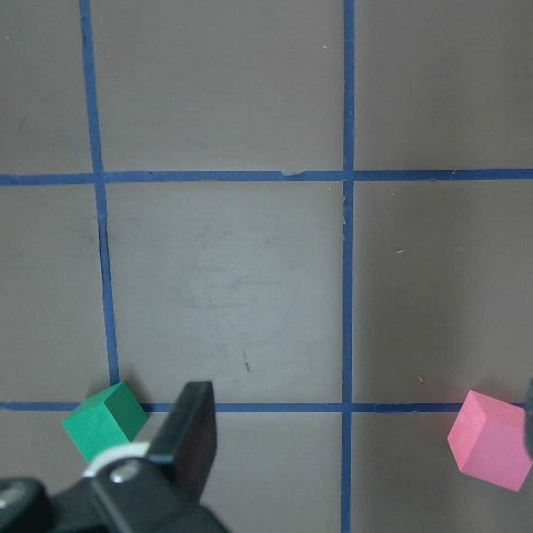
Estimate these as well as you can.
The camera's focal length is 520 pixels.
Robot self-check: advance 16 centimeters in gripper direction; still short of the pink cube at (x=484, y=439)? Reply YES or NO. YES
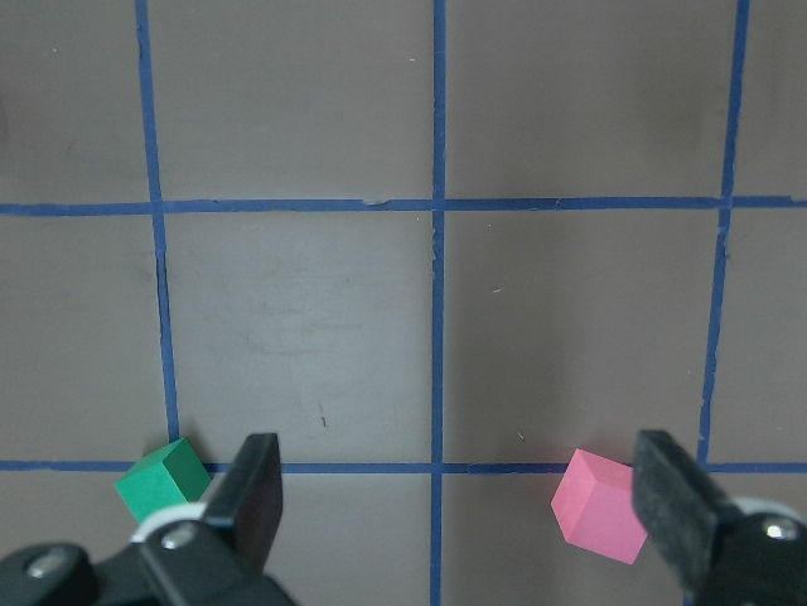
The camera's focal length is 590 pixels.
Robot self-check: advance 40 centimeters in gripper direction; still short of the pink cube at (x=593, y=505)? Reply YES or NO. NO
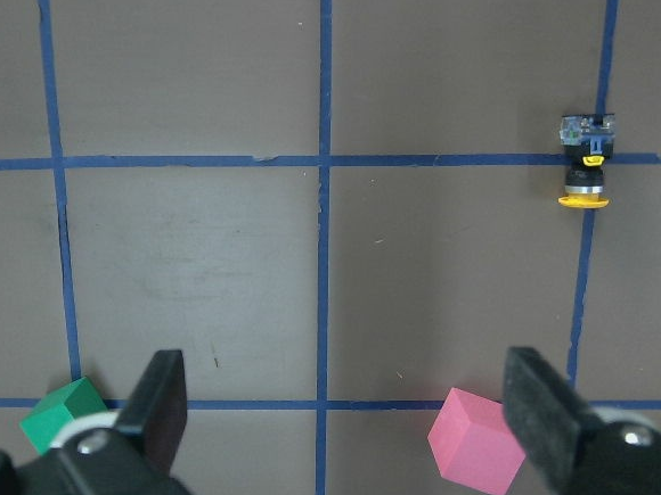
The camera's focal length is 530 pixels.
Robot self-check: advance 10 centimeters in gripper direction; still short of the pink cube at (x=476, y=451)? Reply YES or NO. YES
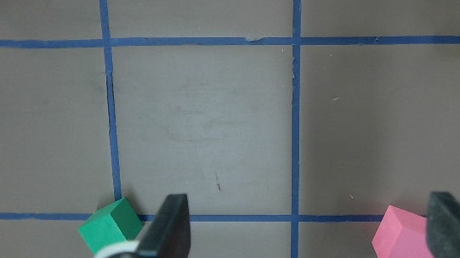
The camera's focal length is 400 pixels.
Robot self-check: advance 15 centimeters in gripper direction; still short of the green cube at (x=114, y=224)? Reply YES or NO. YES
